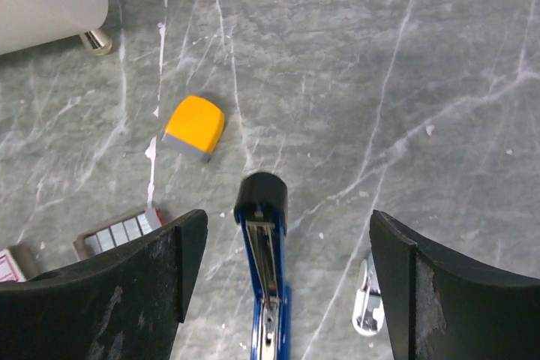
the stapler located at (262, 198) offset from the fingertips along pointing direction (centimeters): 1.9
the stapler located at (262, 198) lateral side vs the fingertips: left
